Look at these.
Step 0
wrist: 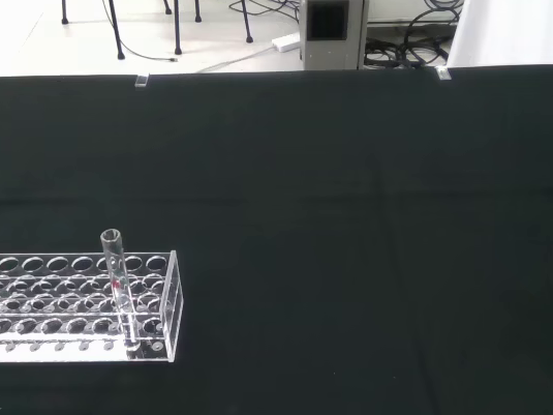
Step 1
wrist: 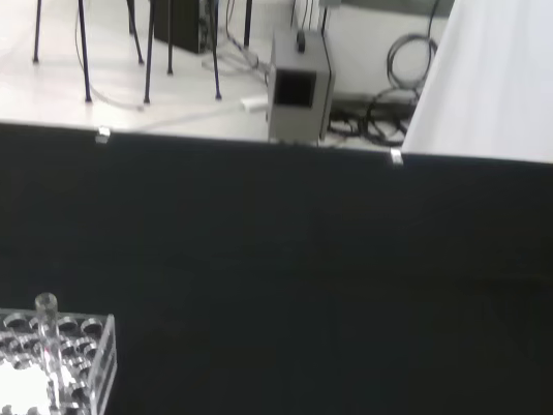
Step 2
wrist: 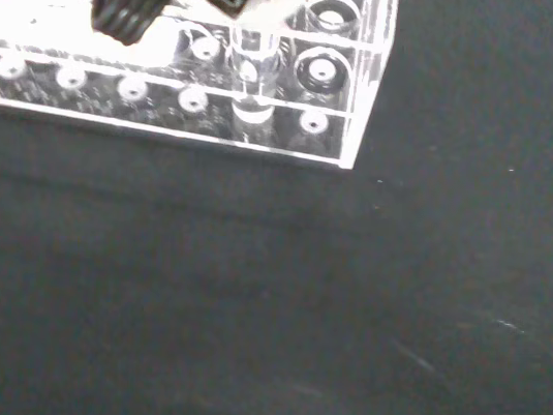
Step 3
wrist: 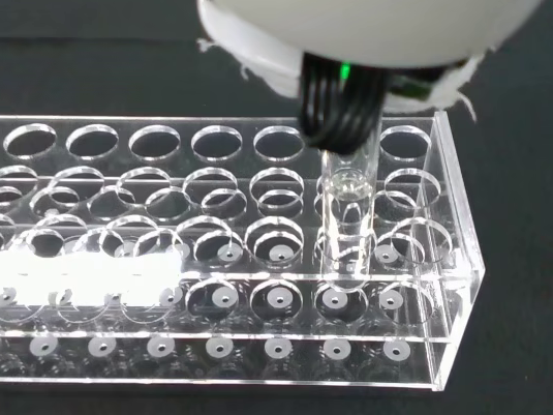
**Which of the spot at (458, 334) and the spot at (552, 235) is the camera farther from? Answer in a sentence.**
The spot at (552, 235) is farther.

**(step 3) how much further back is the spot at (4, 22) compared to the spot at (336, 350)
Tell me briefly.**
by 18.8 cm

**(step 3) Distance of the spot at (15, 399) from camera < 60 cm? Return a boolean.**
true

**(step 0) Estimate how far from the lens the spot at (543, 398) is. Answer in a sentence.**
I'd say 58.3 cm.

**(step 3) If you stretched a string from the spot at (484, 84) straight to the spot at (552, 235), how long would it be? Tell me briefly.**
Approximately 12.3 cm.

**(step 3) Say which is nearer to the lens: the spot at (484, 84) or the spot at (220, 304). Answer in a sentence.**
Pretty sure it's the spot at (220, 304).

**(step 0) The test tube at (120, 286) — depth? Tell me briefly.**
57.1 cm, roughly.

